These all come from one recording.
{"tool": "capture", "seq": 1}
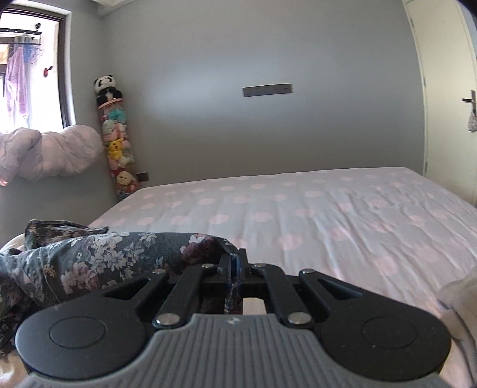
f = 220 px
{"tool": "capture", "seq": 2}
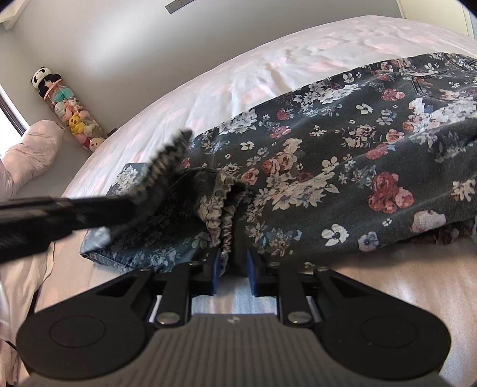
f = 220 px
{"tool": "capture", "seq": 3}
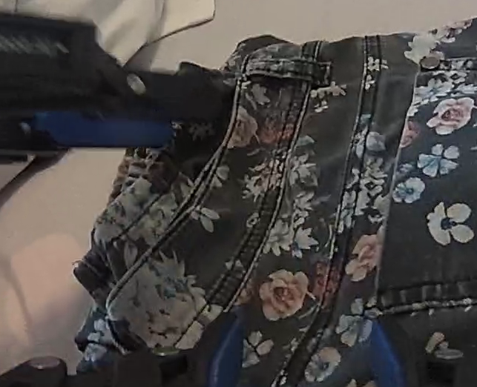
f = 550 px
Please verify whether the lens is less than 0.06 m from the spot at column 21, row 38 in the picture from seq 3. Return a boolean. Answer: false
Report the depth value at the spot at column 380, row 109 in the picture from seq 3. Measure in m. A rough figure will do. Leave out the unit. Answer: 0.2
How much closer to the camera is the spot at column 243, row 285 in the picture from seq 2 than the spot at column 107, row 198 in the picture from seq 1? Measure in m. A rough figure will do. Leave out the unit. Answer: 1.9
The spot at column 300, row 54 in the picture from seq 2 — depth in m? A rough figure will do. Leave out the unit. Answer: 0.4
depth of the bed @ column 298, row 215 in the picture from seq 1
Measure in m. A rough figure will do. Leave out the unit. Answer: 0.8
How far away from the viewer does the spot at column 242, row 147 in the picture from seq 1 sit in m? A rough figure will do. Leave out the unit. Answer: 1.9
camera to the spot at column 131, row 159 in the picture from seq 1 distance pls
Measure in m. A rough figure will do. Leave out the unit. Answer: 2.1
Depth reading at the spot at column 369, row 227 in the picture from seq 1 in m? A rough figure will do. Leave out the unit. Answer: 0.6
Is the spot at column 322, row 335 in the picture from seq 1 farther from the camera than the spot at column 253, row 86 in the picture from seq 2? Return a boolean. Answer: false
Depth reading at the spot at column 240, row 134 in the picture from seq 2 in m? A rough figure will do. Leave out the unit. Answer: 0.3
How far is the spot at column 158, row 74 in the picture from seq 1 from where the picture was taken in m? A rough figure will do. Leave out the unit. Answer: 1.8
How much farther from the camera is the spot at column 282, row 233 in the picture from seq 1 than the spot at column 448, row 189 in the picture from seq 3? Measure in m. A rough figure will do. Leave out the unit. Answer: 0.5
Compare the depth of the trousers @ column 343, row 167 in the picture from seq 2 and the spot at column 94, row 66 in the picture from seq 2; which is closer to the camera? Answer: trousers @ column 343, row 167 in the picture from seq 2
